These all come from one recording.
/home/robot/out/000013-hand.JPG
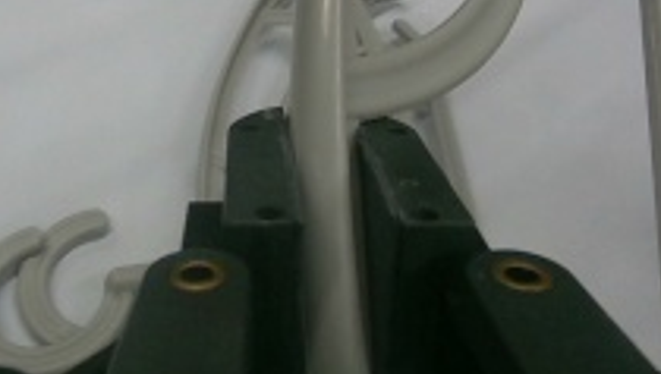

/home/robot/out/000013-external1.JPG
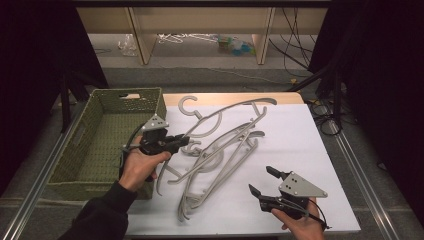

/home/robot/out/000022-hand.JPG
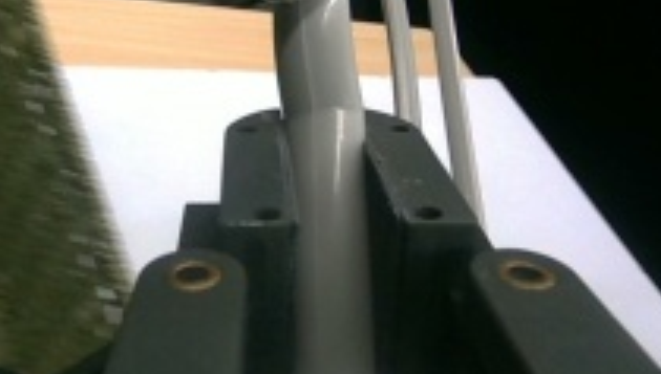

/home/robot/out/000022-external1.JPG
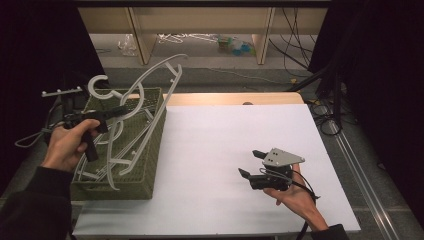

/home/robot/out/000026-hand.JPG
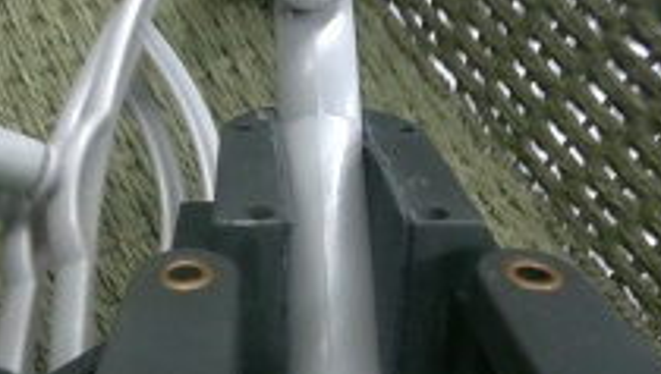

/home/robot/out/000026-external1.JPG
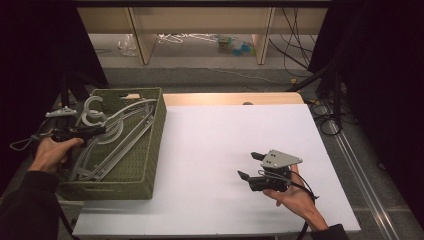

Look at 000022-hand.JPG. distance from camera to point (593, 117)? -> 126.1 cm.
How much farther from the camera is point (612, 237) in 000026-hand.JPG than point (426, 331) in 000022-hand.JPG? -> 16.7 cm.
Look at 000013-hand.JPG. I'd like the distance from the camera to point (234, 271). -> 7.2 cm.
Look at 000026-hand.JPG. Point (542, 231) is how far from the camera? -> 26.7 cm.
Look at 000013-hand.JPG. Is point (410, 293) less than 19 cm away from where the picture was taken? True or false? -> True.
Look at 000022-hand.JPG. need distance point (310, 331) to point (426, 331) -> 1.4 cm.
